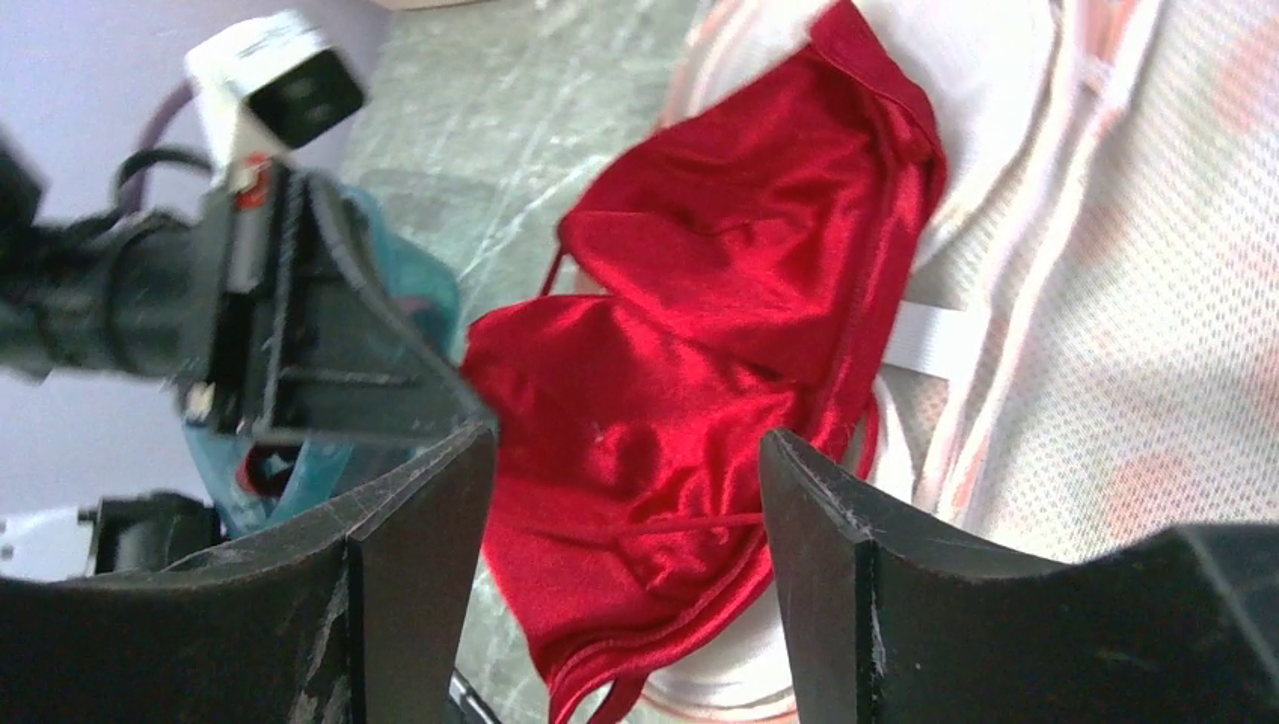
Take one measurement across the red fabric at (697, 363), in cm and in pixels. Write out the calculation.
Physical size ≈ 22.6 cm
Edges: (503, 594), (924, 94)
Size in pixels = √((924 - 503)² + (594 - 94)²) = 654 px
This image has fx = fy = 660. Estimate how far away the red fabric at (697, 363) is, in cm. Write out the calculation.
Distance from the camera = focal length × physical size / size in pixels = 660 × 22.6 / 654 = 22.8 cm
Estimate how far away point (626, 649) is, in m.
0.213
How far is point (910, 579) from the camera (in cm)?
6.5
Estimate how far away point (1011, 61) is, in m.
0.213
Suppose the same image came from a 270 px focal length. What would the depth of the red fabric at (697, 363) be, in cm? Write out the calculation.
Distance from the camera = focal length × physical size / size in pixels = 270 × 22.6 / 654 = 9.3 cm
